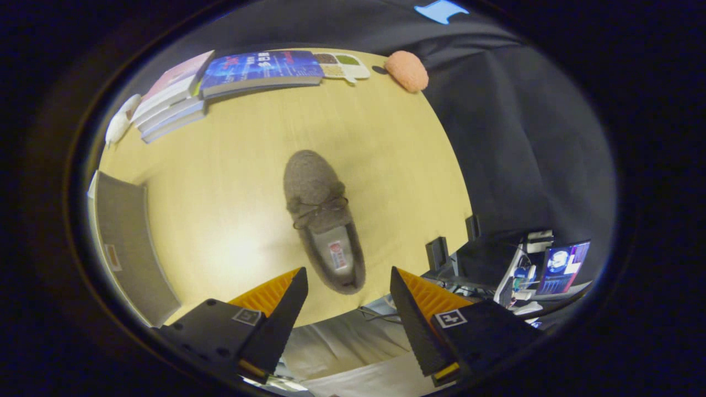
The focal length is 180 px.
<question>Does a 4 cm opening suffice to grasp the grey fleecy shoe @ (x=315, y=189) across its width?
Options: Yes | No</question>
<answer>No</answer>
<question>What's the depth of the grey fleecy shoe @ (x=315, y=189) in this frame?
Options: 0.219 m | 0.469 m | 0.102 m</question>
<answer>0.219 m</answer>
